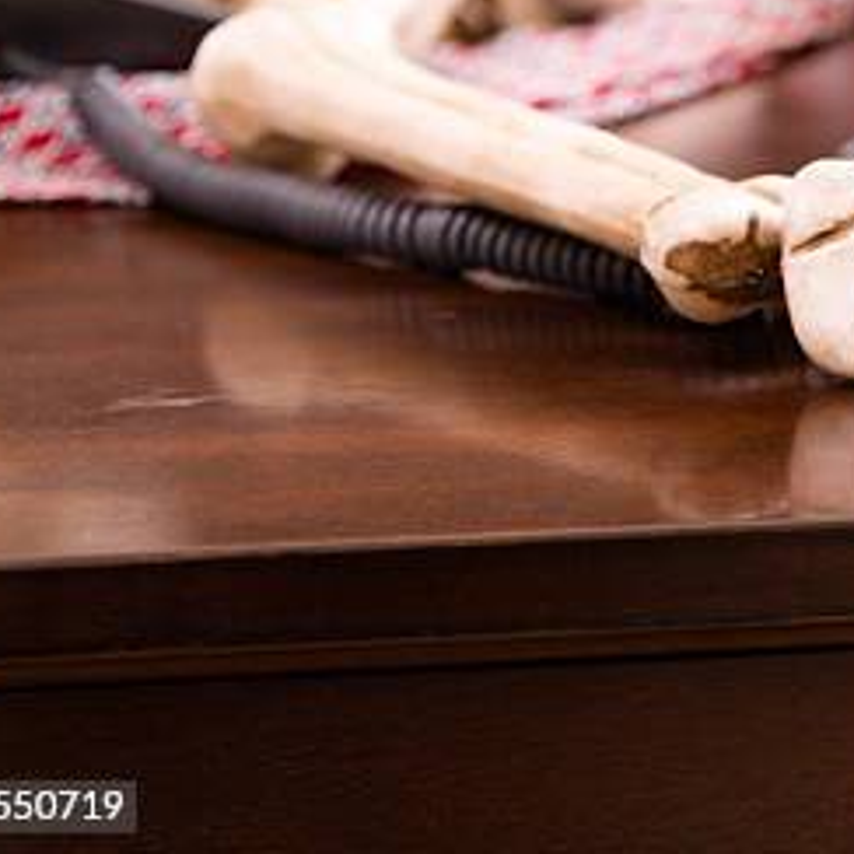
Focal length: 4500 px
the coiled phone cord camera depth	107 centimetres
